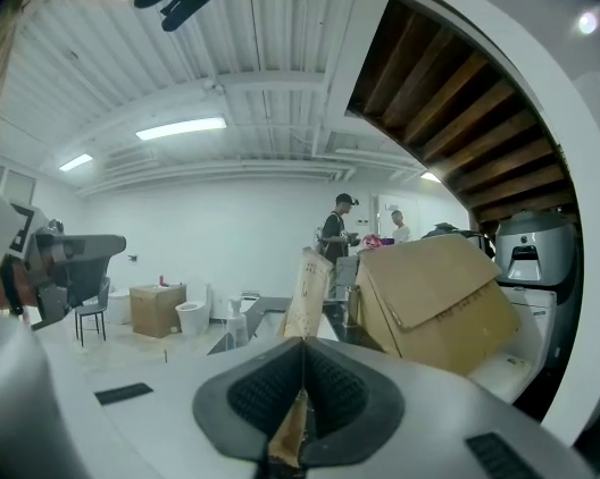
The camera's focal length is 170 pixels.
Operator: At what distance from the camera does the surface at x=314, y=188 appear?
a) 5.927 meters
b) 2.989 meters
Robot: b
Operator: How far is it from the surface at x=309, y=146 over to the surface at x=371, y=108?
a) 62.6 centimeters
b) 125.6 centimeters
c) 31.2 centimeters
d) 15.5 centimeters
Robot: b
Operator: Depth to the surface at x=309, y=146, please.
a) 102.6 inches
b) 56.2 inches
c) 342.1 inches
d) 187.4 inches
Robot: a
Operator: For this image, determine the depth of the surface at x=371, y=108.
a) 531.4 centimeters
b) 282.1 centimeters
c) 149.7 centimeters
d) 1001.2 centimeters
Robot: c
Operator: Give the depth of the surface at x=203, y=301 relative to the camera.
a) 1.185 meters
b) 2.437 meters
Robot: b
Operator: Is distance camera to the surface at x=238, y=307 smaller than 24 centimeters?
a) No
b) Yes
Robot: a
